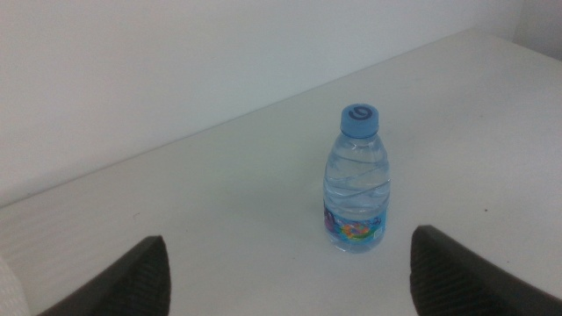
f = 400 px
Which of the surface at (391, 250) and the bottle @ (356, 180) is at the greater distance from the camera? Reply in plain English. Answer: Comparing the bottle @ (356, 180) and the surface at (391, 250), the more distant object is the surface at (391, 250).
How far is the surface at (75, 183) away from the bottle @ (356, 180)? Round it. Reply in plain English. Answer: The straight-line distance between the surface at (75, 183) and the bottle @ (356, 180) is 0.41 meters.
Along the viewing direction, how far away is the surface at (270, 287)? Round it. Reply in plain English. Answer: The range from the camera to the surface at (270, 287) is 0.40 meters.
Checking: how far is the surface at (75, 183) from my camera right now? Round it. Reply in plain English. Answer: As far as I can tell, the surface at (75, 183) is 0.55 meters from the camera.
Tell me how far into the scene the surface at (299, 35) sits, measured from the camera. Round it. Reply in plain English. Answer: Seen from the camera, the surface at (299, 35) lies at a depth of 0.61 meters.
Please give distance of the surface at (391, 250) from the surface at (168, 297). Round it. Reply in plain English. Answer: The surface at (391, 250) and the surface at (168, 297) sit about 0.34 meters from each other.
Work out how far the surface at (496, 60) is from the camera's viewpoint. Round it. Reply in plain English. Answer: In this image, the depth of the surface at (496, 60) is roughly 0.69 meters.
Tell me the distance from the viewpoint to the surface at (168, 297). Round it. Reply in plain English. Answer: Seen from the camera, the surface at (168, 297) lies at a depth of 0.12 meters.
